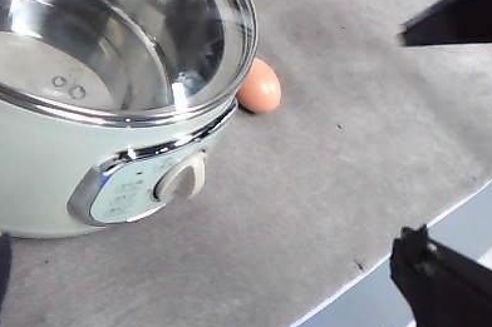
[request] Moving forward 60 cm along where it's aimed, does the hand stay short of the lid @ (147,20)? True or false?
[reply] false
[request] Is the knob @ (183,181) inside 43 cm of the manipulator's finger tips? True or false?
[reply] true
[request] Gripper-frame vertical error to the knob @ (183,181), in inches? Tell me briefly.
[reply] It's 3 in down.
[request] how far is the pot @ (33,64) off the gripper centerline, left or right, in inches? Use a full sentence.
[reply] Compared with the fingertips, the pot @ (33,64) sits off to the side by 5 in to the left.
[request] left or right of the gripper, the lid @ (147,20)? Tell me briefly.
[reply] The lid @ (147,20) is positioned to the gripper's left.
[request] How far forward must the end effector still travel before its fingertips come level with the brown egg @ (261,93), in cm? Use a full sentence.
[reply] Ignoring sideways offset, the brown egg @ (261,93) is ahead of the fingertips along the tool axis by 40 cm.
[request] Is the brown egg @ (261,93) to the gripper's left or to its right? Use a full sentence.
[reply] Compared with the jaws, the brown egg @ (261,93) is off to the right.
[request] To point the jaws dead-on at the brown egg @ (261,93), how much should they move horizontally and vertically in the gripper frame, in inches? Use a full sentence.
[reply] It's 2 in to the right and 3 in down in the gripper's frame.
